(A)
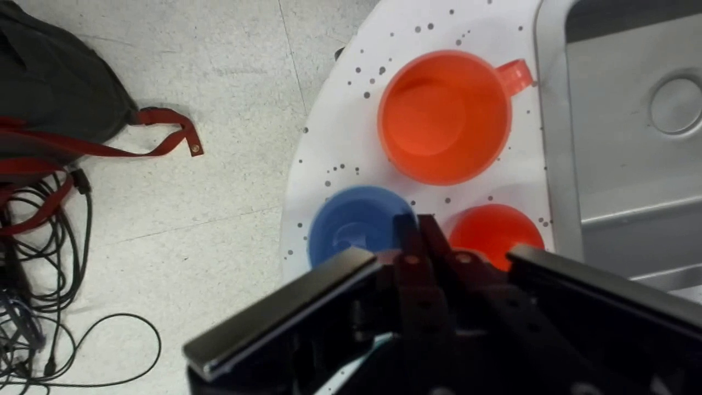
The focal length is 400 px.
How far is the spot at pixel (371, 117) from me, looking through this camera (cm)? 21.2
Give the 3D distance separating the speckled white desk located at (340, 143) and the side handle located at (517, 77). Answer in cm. 9.0
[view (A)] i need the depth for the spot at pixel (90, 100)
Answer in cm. 65.4
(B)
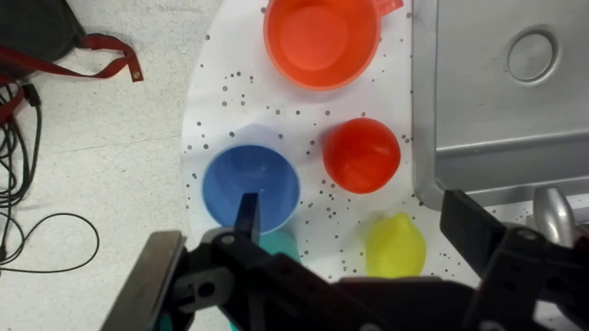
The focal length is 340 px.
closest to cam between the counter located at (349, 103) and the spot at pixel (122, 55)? counter located at (349, 103)
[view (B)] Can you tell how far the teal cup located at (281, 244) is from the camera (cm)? 22.2
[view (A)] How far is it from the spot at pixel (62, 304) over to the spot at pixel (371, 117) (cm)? 93.1
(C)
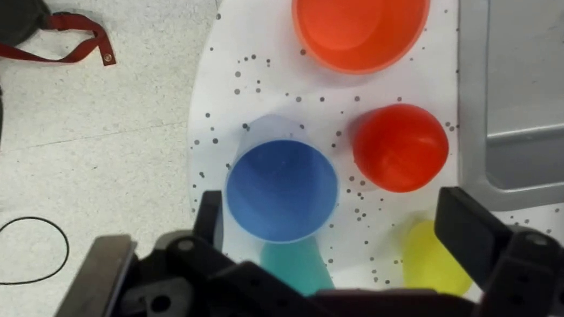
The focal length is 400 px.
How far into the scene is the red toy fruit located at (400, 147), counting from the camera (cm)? 19.5
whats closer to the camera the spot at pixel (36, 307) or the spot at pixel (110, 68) spot at pixel (110, 68)
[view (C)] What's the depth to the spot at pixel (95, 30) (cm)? 72.2
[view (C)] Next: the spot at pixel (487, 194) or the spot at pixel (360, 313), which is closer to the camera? spot at pixel (360, 313)
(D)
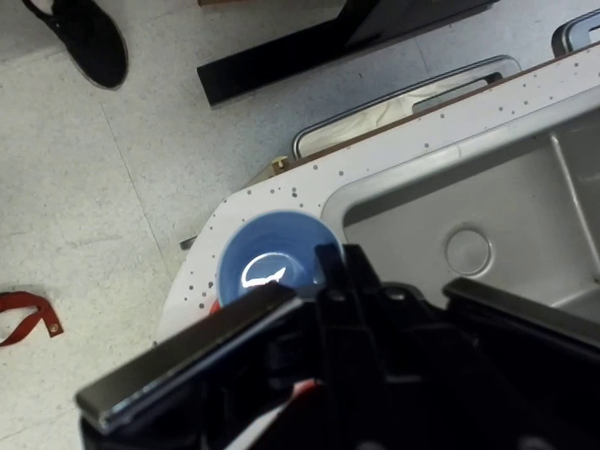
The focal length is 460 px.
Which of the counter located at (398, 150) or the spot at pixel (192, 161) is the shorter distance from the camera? counter located at (398, 150)
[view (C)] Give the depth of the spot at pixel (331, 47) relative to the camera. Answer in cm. 20.8
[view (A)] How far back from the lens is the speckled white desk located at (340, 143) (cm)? 21.5
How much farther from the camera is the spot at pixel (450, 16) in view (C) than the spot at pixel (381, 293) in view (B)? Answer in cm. 11.8
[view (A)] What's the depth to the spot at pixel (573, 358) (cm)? 7.7
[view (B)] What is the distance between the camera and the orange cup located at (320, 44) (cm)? 20.4
